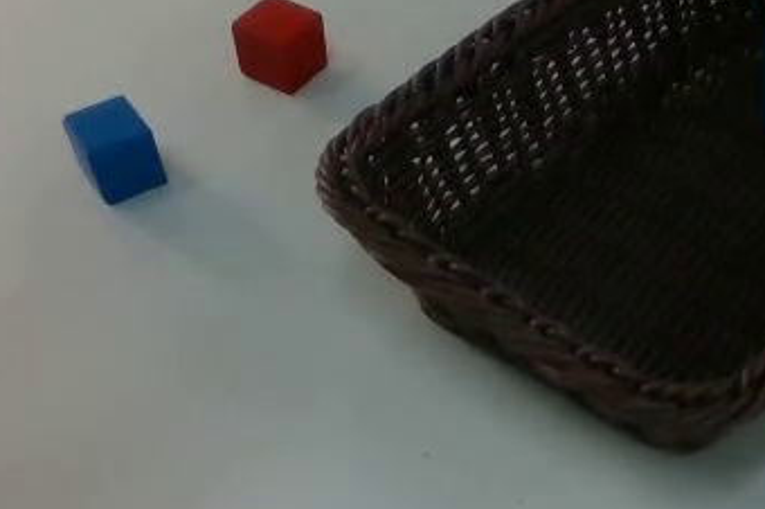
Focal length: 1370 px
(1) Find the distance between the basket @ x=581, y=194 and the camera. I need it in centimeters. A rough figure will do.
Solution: 57
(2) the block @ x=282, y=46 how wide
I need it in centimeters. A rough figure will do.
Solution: 4
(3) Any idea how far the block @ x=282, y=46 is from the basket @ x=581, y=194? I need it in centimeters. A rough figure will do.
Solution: 16
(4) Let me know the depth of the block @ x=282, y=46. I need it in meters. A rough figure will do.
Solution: 0.61
